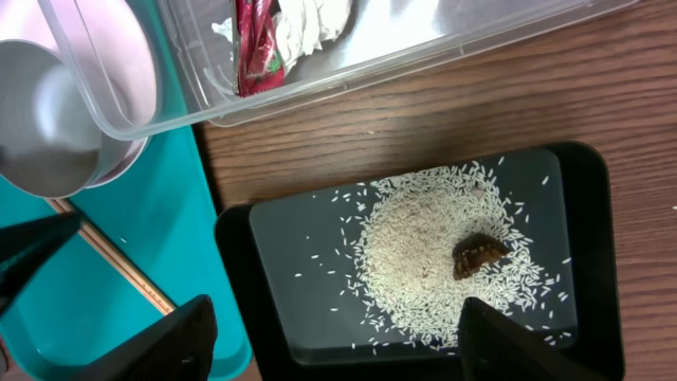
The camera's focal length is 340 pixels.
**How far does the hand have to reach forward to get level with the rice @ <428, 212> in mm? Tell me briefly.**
About 165 millimeters along the axis.

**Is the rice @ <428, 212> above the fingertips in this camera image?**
Yes.

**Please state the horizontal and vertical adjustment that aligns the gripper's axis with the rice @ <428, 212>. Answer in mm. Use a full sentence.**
It's 72 millimeters to the right and 56 millimeters down in the gripper's frame.

